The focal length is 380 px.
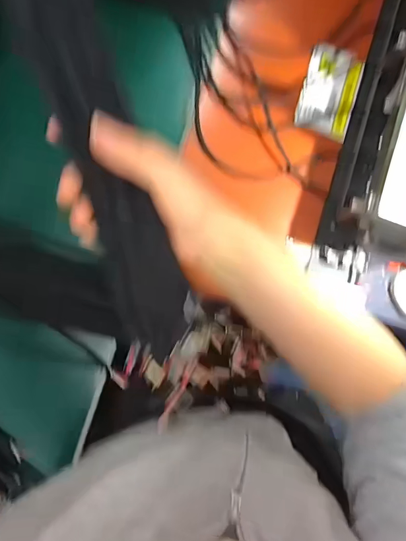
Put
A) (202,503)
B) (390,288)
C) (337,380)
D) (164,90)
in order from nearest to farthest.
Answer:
(202,503), (337,380), (164,90), (390,288)

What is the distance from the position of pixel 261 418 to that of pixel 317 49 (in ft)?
1.248

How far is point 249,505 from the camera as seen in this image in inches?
9.22

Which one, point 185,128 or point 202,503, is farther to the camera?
point 185,128

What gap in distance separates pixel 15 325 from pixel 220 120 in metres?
0.275

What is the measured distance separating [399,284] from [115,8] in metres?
0.453

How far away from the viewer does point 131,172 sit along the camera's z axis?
240 millimetres

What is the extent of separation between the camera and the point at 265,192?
1.228 ft

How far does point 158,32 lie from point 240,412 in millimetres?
390

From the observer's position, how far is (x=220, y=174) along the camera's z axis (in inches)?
14.67

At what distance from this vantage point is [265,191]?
374mm

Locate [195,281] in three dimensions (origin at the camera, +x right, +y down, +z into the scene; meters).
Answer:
(-0.005, 0.009, 0.293)

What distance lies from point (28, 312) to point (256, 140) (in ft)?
0.900

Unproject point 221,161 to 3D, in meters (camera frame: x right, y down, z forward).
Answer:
(0.019, -0.107, 0.376)

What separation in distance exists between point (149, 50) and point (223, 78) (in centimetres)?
7.5

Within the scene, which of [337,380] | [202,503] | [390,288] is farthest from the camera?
[390,288]

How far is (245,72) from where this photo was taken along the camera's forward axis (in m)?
0.390

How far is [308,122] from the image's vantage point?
1.279 feet

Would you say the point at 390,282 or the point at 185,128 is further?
the point at 390,282

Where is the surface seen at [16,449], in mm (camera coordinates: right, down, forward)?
(-166, 160, 340)

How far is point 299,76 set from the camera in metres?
0.391

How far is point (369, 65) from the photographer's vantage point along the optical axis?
399mm
